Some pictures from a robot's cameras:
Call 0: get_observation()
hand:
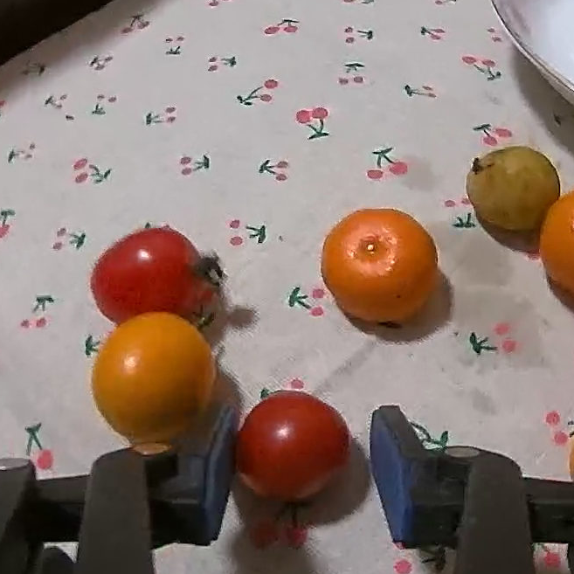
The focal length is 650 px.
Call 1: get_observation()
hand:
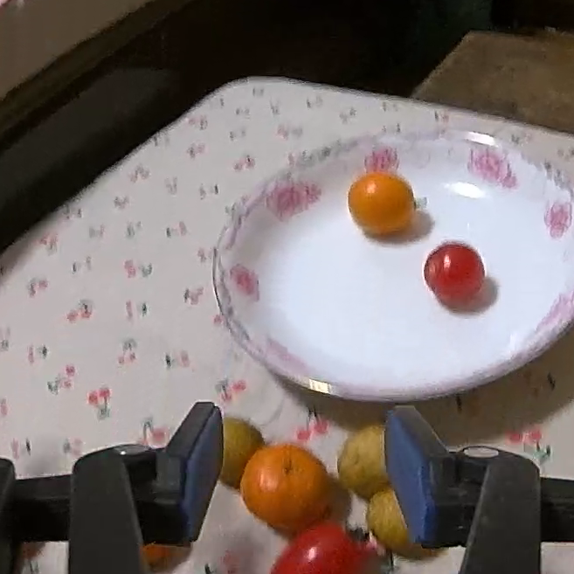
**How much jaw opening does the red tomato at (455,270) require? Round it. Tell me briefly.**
Somewhere near 3 cm.

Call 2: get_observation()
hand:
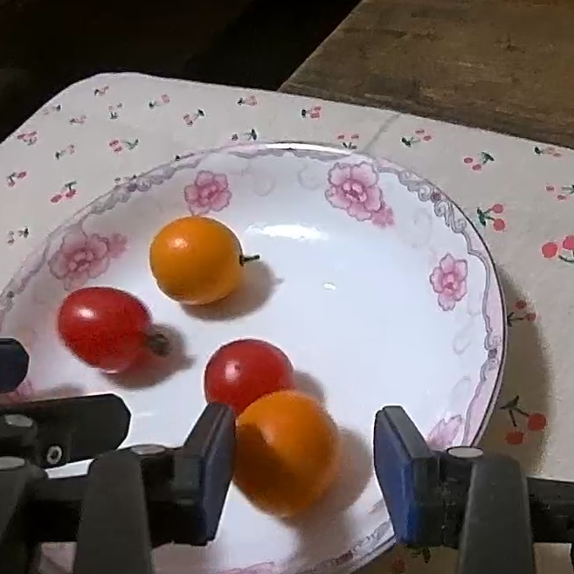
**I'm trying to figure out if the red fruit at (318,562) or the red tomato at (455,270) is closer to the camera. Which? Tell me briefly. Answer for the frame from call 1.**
Closer: the red fruit

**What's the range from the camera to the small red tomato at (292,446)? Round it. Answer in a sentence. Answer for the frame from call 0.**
It's 13 cm away.

